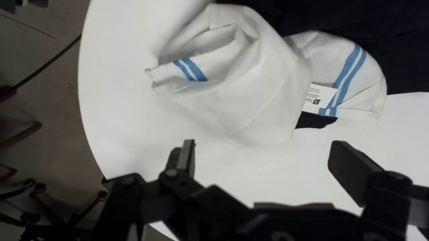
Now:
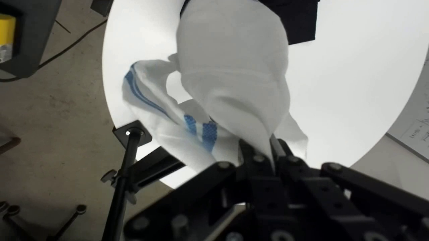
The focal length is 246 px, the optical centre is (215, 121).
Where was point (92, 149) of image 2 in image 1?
hidden
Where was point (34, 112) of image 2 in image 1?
[53, 99]
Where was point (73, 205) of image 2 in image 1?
[95, 190]
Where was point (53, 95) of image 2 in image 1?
[72, 84]
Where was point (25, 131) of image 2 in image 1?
[46, 117]
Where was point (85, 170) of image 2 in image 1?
hidden
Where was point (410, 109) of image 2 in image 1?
out of view
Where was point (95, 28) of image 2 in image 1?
hidden
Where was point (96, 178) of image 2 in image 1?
hidden
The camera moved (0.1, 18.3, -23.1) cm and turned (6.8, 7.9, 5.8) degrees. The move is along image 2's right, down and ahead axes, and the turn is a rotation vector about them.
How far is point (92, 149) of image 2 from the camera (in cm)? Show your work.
In image 1: hidden, so can't triangulate
Depth ≈ 160.9 cm
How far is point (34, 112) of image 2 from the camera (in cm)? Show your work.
In image 1: (53, 99)
Lens distortion: small
Without the rotation = (53, 99) rotated by (-6.8, -7.9, -5.8) degrees = (-1, 148)
Shift in y = 148 - 112 = 36 px
Pixels from centre = 148 - 121 = 27 px
Depth = (focal length · move down - pixels from centre · move ahead) / shift = (246 · 18.3 - 27 · (-23.1)) / 36 = (4501.8 - (-623.7)) / 36 = 5125.5 / 36 = 142.4 cm
